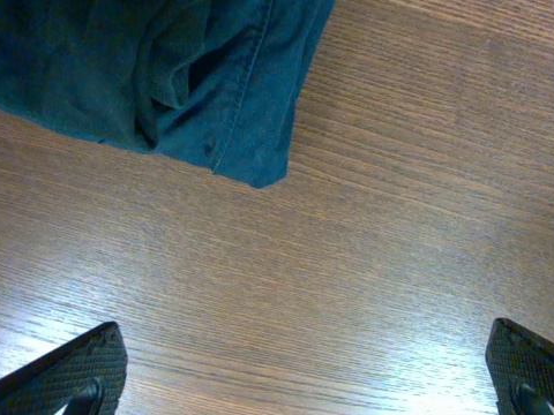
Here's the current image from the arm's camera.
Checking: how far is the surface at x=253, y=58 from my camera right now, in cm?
About 17.0 cm

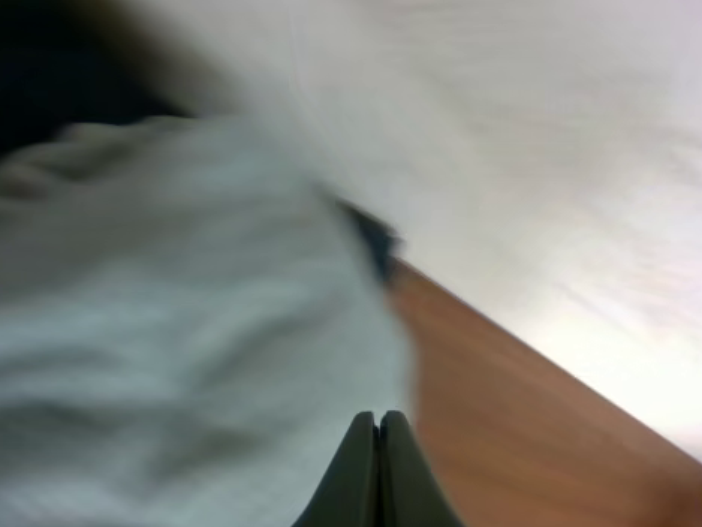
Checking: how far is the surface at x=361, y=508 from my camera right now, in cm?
About 6.0 cm

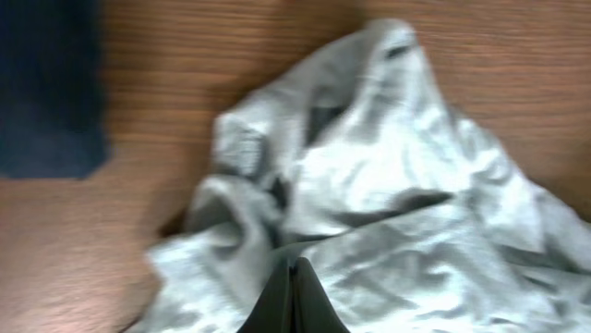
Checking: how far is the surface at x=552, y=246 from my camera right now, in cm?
About 19.8 cm

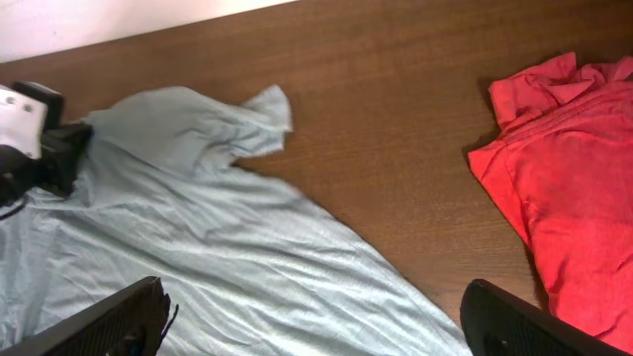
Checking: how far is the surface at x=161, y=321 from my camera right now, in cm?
About 9.4 cm

